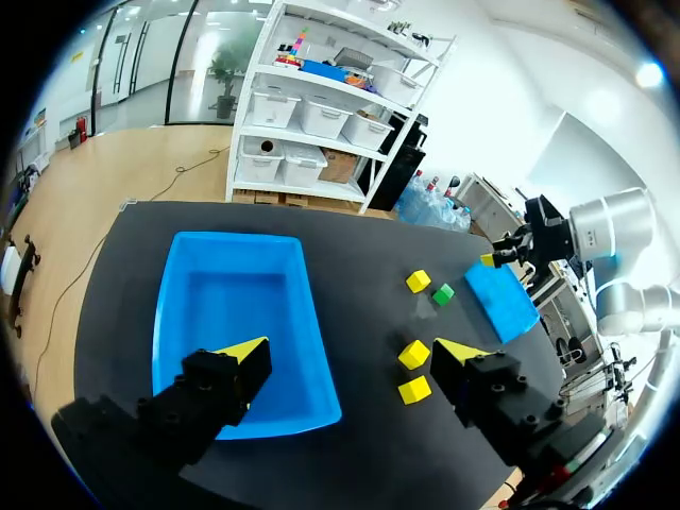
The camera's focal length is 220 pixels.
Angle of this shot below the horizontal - 42 deg
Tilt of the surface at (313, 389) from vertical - 5 deg
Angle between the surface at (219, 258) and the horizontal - 87 deg
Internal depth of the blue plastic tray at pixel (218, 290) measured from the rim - 6.5 centimetres
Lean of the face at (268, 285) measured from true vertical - 89 deg
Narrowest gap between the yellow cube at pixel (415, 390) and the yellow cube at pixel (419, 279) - 18.0 centimetres
